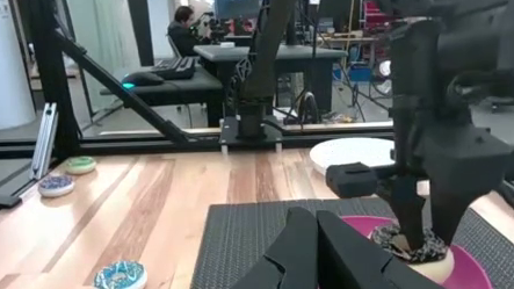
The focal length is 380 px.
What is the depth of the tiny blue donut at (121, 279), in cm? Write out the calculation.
Physical size ≈ 4.6 cm
Opposite edges: (94, 282), (145, 282)
Apparent size = 145 - 94 = 51 px
Distance = focal length · physical size / apparent size = 380 · 4.6 / 51 = 34.3 cm
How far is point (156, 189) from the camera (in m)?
0.584
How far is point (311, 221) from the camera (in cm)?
9.9
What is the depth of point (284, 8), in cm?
56.8
